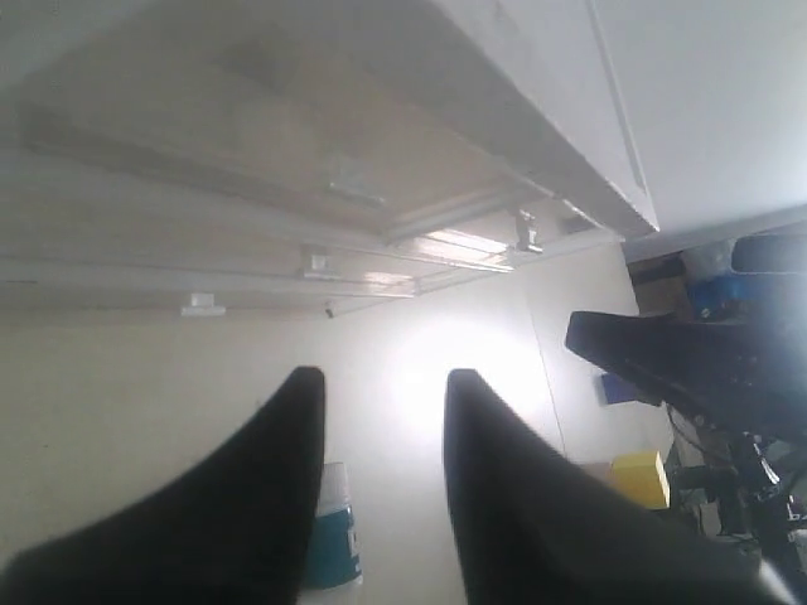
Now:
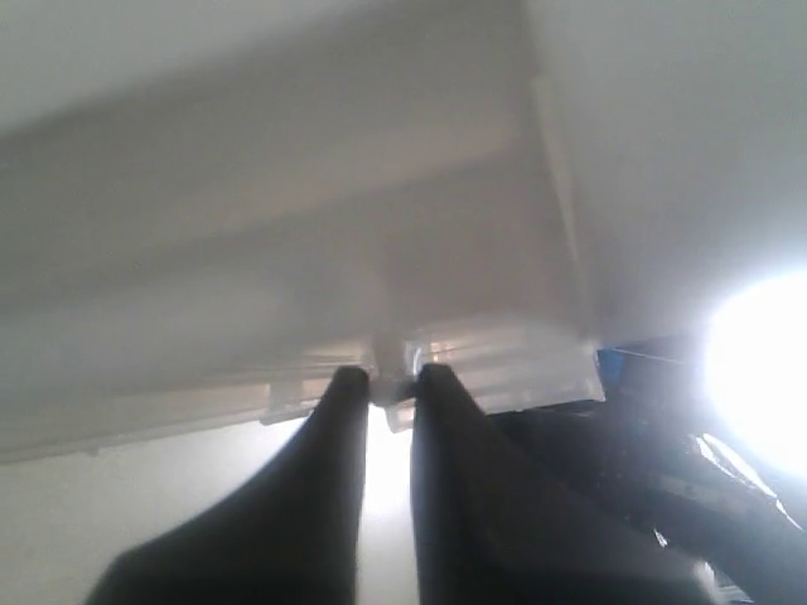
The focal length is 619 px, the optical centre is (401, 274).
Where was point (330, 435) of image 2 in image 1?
on the gripper
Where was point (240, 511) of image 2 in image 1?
on the gripper
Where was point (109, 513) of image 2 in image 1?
[197, 376]
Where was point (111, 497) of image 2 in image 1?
[199, 364]
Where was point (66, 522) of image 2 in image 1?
[163, 377]
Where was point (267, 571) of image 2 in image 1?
on the gripper
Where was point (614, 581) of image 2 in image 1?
on the gripper
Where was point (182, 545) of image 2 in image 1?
on the gripper
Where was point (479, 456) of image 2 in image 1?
on the gripper
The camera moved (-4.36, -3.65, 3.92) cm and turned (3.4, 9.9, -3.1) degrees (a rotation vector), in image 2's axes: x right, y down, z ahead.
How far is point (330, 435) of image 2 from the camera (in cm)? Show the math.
Same point in image 1: it moves with the camera, so can't triangulate
Depth ≈ 9.0 cm
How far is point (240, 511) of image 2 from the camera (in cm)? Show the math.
Same point in image 1: it moves with the camera, so can't triangulate
Depth ≈ 6.9 cm
